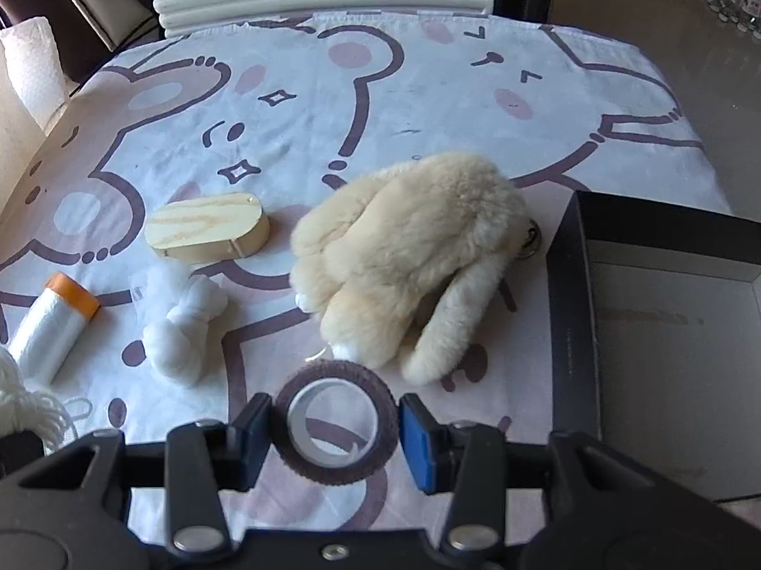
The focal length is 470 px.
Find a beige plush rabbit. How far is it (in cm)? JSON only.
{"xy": [406, 255], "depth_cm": 24.5}
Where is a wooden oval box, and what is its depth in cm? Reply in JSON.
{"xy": [208, 227], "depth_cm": 32.4}
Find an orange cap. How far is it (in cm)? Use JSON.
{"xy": [73, 295], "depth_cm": 30.0}
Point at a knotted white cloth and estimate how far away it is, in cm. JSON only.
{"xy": [186, 337], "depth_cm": 27.2}
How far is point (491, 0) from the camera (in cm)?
45.0
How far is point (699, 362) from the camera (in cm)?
24.9
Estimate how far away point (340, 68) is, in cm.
43.8
